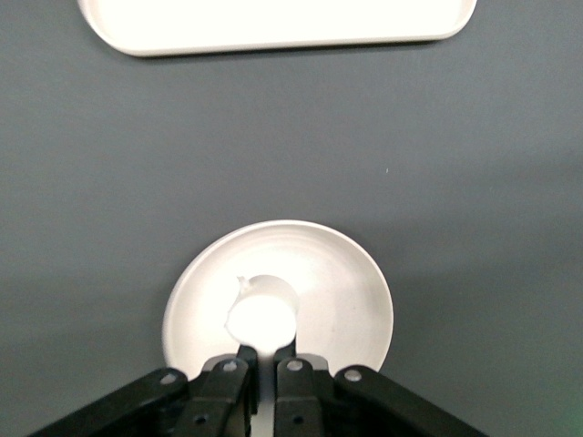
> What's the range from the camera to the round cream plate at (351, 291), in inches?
12.4
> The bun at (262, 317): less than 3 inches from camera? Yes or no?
no
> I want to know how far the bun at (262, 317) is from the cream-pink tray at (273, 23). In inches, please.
9.5
